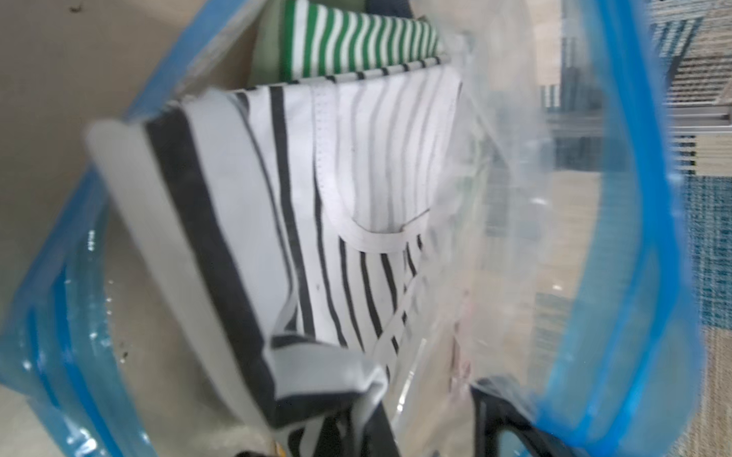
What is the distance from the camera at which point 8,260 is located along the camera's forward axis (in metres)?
0.090

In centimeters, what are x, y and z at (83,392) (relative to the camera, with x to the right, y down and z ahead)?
(-9.1, 4.9, 11.1)

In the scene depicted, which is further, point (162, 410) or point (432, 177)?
point (432, 177)

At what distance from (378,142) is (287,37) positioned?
68 mm

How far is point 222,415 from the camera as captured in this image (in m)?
0.160

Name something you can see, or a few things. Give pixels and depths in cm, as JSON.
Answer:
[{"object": "cloth", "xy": [350, 209], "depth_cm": 17.4}, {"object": "green-striped garment", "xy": [361, 39], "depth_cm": 15.5}]

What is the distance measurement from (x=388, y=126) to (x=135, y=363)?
0.486 ft

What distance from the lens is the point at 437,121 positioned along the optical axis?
0.227 metres

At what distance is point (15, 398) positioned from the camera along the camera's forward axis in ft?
0.315

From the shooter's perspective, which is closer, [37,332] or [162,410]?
[37,332]

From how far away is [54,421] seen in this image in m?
0.105

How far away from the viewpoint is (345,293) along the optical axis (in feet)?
0.610

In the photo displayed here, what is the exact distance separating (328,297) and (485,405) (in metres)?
0.081

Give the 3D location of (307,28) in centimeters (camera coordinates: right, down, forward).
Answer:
(-2.4, -7.5, 13.2)

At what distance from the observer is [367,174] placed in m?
0.179

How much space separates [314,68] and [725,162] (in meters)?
0.711

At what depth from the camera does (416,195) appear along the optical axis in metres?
0.231

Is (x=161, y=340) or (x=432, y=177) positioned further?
(x=432, y=177)
